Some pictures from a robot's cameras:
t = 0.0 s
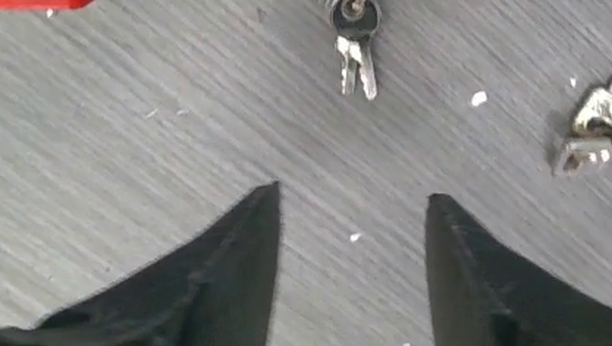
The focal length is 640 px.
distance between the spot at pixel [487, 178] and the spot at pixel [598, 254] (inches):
2.0
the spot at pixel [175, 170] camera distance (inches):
8.3
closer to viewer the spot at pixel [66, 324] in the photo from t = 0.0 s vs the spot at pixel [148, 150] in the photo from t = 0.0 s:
spot at pixel [66, 324] in the photo from t = 0.0 s
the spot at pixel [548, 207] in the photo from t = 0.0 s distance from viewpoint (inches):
8.1
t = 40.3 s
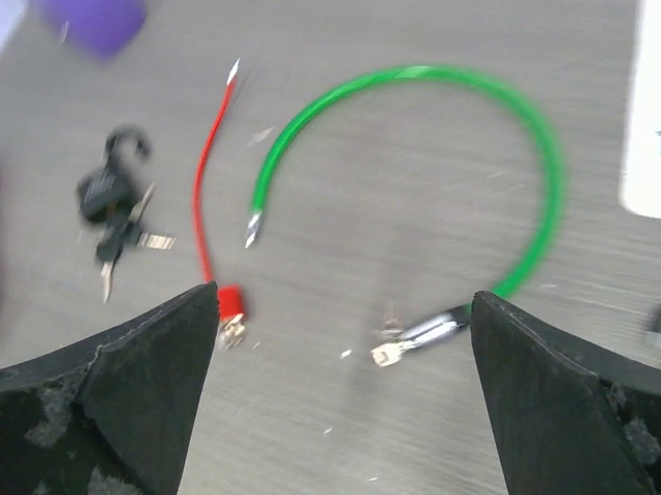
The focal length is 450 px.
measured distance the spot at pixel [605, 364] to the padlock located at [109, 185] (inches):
18.7
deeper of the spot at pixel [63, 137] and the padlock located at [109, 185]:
spot at pixel [63, 137]
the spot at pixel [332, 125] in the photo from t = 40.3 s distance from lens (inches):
17.7
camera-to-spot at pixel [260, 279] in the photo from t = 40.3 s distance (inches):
16.3
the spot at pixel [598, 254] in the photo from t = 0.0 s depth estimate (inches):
8.3
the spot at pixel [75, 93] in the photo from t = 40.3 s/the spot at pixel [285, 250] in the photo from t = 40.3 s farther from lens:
spot at pixel [75, 93] in the photo from t = 40.3 s
